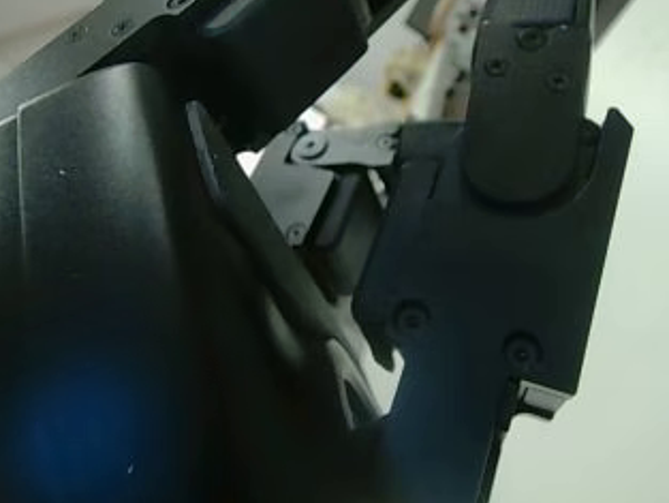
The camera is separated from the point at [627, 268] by 37 centimetres.
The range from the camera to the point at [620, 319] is 35 centimetres.
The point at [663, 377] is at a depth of 29 centimetres.
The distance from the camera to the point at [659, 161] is 40 centimetres.
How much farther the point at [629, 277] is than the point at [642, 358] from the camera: 5 centimetres.
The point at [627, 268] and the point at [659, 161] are 8 centimetres apart.
